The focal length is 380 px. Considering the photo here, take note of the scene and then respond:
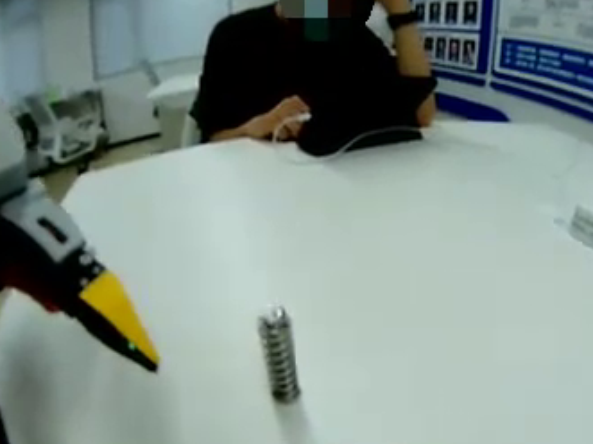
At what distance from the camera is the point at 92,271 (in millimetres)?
158

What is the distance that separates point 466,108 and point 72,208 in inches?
117.07

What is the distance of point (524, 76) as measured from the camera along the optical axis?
2102 mm

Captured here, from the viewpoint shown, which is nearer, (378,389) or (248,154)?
(378,389)

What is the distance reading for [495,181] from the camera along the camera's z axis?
0.462 meters

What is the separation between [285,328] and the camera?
16.3 cm

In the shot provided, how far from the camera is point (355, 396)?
18.3 cm

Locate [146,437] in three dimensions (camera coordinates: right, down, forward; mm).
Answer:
(-85, 108, 165)

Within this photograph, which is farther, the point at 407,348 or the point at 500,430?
the point at 407,348

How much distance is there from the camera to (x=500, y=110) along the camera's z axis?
2403 millimetres

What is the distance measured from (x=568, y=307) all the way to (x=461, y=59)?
3.027 metres

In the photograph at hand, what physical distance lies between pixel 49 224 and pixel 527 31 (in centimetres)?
274.0

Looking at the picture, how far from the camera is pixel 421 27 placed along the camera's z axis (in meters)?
3.060

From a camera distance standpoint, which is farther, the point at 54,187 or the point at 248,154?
the point at 54,187

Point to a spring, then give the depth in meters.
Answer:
(280, 357), 0.169 meters

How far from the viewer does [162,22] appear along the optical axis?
12.540 feet

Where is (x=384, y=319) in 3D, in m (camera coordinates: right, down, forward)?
(0.057, 0.064, 0.236)

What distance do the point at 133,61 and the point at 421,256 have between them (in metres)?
4.592
